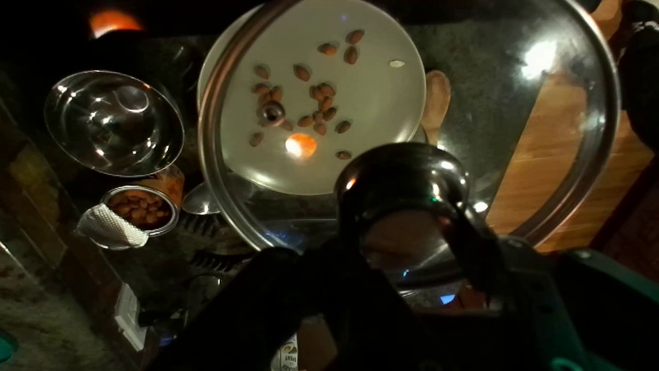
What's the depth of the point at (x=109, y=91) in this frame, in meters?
0.362 meters.

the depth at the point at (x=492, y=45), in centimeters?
42.6 centimeters.

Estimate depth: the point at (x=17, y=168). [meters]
0.387 meters.

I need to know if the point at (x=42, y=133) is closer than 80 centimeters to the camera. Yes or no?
Yes.

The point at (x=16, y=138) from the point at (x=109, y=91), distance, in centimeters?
13.3 centimeters.

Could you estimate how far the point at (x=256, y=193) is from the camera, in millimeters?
505 millimeters.

